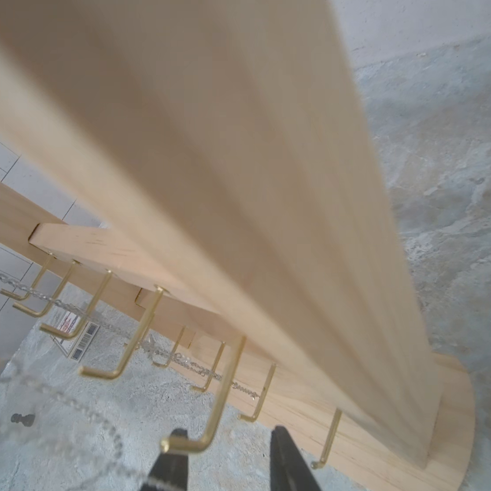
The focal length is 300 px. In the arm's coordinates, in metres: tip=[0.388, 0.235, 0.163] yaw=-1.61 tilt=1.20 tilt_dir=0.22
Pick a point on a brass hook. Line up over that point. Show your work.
Brass hook: pixel (174, 444)
Spot straight below the gripper: (349, 479)
Gap right in the picture ~ -0.007 m
Gap up in the picture ~ -0.004 m
Picture right, in the arm's axes = (cos(yaw), sin(yaw)) = (cos(-1.61), sin(-1.61)) = (-0.039, -0.999)
Picture up, in the arm's axes = (-sin(yaw), cos(yaw)) = (0.999, -0.039)
Move = gap right * picture right + gap up * picture up = -0.007 * (-0.039, -0.999) + (-0.004) * (0.999, -0.039) = (-0.004, 0.007) m
Goal = tip + move = (0.388, 0.235) + (-0.004, 0.007) = (0.384, 0.242) m
Length of the move = sqrt((-0.004)**2 + 0.007**2) = 0.008 m
Lined up already (within 0.02 m)? 0.008 < 0.02, so yes
